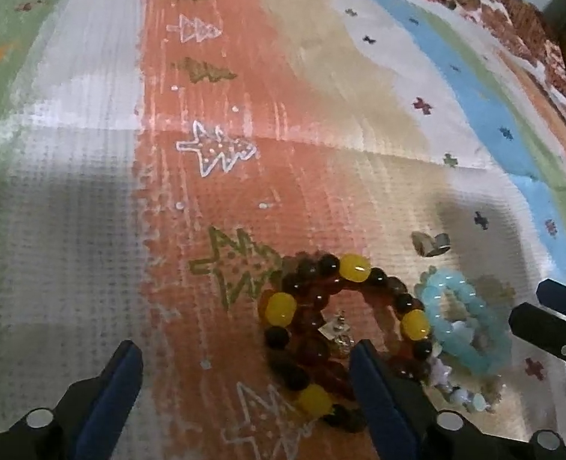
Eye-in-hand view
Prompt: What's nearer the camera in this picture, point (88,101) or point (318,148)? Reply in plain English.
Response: Of point (318,148) and point (88,101), the one nearer the lens is point (88,101).

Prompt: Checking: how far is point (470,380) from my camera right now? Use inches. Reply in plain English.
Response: Point (470,380) lies at roughly 6.8 inches from the camera.

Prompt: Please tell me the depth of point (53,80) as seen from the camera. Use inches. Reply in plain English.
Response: In camera coordinates, point (53,80) has a depth of 6.8 inches.

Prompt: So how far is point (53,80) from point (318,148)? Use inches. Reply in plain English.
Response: A string stretched from point (53,80) to point (318,148) would measure 6.5 inches.

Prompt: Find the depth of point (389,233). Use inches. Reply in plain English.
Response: Looking through the camera, point (389,233) is about 8.1 inches away.

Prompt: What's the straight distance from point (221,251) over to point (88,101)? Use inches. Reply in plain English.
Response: The segment joining point (221,251) and point (88,101) has a length of 4.5 inches.

